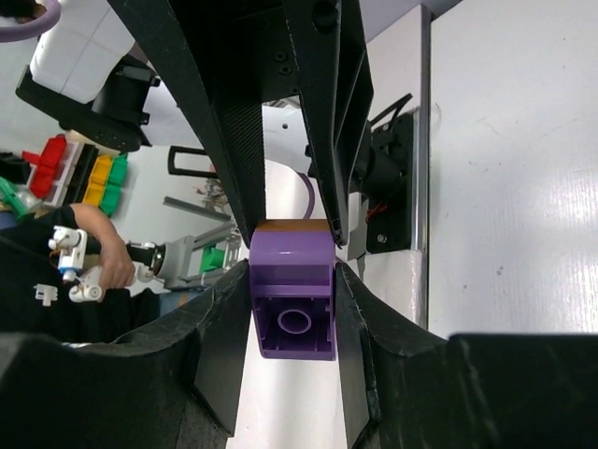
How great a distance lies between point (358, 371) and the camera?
0.077m

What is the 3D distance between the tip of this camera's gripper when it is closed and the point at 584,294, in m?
0.287

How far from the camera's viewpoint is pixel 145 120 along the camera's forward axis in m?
0.390

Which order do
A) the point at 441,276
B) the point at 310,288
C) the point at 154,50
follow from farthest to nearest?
the point at 441,276
the point at 310,288
the point at 154,50

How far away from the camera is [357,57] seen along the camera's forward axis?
14.6cm

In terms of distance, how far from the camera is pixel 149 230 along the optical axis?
2.138m

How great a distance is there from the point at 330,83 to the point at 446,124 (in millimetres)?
408

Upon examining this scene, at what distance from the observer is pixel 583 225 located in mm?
318

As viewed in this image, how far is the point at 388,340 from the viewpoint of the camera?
0.233 ft

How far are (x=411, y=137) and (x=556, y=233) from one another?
0.227m

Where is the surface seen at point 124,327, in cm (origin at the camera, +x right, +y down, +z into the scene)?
(-50.3, 29.1, 101.3)

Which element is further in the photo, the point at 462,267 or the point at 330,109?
the point at 462,267

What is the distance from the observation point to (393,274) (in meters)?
0.469

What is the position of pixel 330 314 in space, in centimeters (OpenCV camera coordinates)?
(1.0, 3.7, 14.7)

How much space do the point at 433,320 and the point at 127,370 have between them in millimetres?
409

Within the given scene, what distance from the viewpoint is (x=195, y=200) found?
229.1cm

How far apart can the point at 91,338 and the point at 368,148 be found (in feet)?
2.902

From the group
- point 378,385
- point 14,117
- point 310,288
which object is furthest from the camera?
point 14,117

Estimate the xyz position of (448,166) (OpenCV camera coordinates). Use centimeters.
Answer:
(17.7, -7.0, 45.3)

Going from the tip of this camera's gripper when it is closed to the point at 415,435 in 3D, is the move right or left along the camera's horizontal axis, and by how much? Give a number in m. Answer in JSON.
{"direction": "right", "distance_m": 0.020}

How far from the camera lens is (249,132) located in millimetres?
144

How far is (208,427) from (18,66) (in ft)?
9.290

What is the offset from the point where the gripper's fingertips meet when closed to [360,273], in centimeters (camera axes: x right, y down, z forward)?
(8.2, 5.3, 37.3)

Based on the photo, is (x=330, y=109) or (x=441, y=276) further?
(x=441, y=276)

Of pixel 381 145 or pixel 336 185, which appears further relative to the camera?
pixel 381 145

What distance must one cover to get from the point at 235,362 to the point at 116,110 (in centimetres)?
35.6

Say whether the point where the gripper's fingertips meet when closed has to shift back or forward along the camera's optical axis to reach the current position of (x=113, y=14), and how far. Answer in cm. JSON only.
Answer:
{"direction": "forward", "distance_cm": 10.5}
